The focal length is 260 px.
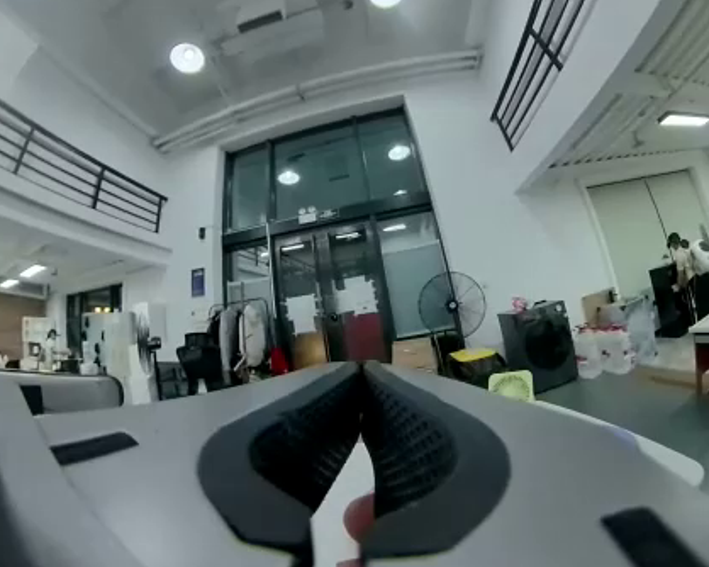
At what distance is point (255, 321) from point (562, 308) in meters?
4.25

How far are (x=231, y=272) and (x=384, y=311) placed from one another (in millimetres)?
3008

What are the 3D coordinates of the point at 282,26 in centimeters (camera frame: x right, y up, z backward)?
(-124.3, 410.9, -288.5)

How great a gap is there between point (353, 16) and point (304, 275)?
4770 mm

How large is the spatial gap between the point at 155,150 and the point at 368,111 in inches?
196.05

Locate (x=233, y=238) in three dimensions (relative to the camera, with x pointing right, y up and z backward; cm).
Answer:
(-239.7, 83.4, -477.1)

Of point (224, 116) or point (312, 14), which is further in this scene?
point (224, 116)

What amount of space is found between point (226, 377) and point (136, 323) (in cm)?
246.5

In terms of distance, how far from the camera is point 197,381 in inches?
117.94

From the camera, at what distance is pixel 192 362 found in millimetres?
2986

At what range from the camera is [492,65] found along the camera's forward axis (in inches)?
125.45

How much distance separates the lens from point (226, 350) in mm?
3782

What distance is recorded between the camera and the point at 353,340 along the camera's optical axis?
13.729 ft

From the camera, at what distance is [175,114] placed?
15.051ft

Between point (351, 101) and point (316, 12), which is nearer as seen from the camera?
point (316, 12)

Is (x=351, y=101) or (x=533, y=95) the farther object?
(x=351, y=101)

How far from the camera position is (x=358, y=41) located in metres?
3.58

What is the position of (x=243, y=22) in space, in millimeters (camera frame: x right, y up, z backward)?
(-1680, 3666, -2430)

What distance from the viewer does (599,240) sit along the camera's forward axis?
324.7 cm

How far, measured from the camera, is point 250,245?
187.05 inches

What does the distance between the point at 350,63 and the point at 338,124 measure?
4.194 ft
